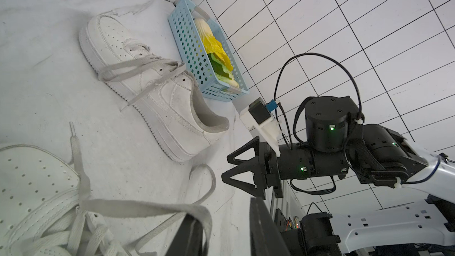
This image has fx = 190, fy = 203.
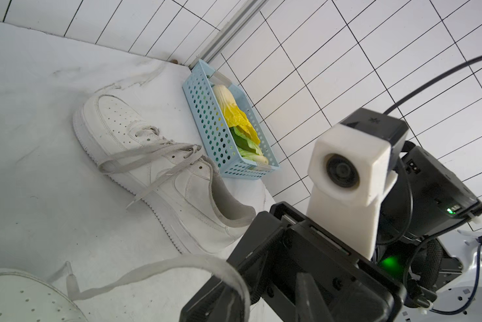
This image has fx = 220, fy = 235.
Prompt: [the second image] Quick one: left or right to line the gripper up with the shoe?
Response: Left

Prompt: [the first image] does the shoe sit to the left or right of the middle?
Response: Left

